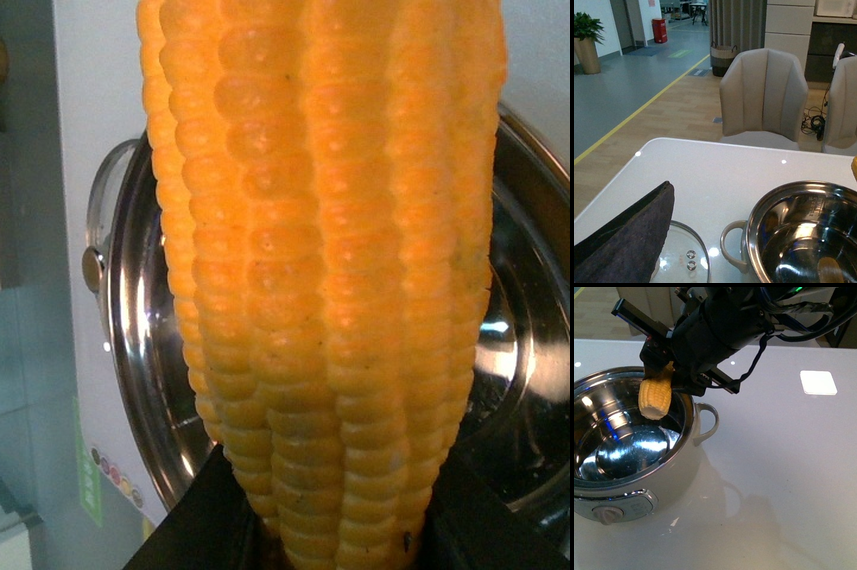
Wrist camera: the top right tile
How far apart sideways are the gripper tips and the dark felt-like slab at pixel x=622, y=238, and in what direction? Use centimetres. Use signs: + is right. -4
